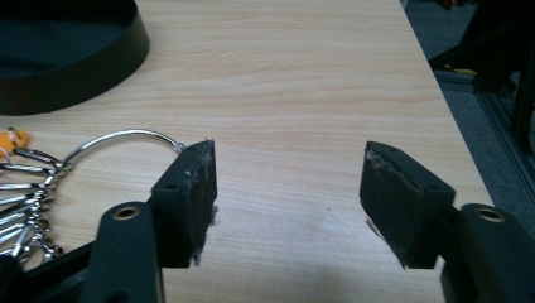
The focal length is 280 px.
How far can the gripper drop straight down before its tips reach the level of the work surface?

About 3.8 centimetres.

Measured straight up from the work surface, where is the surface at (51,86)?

About 2.0 centimetres.

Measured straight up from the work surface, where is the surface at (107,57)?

About 2.5 centimetres.

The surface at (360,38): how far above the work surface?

About 0.0 centimetres.

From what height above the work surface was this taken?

About 12.9 centimetres.

